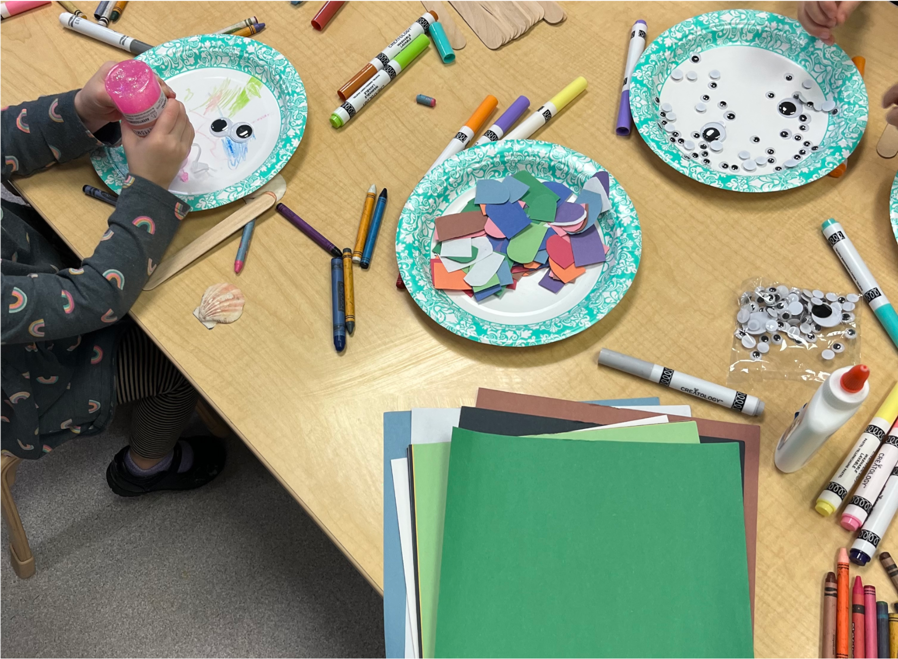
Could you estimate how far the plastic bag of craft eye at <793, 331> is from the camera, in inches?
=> 30.8 inches
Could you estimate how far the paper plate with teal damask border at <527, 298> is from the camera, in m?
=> 0.813 metres
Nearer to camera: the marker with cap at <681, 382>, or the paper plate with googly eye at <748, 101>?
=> The marker with cap
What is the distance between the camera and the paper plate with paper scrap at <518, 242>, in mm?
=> 819 millimetres
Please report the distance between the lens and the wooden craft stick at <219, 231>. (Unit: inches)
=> 33.3 inches
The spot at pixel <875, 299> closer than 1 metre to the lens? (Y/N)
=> Y
